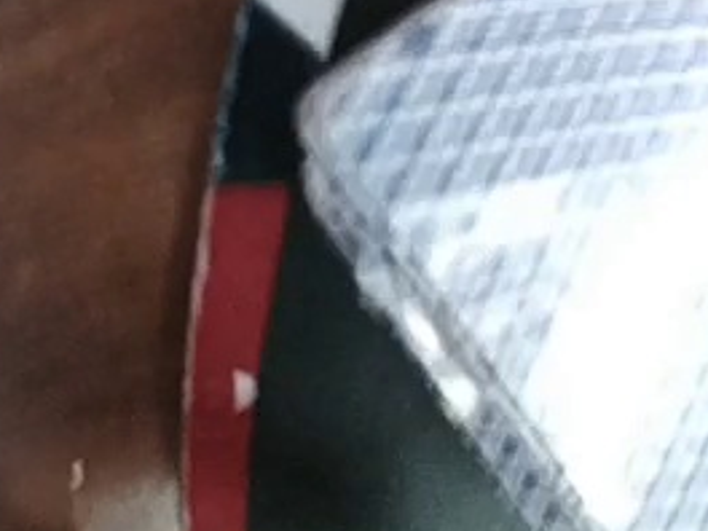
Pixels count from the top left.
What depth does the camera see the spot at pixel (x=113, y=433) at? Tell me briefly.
I'd estimate 9.7 centimeters.
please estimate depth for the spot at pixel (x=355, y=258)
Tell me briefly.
It's 9.3 centimeters away.
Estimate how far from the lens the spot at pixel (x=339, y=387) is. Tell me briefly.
I'd say 9.8 centimeters.
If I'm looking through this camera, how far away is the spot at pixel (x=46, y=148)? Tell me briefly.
Its depth is about 8.4 centimeters.
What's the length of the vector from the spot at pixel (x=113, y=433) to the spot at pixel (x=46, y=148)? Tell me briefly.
I'd say 3.3 centimeters.
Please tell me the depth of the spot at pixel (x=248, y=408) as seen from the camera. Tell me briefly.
9.7 centimeters, roughly.
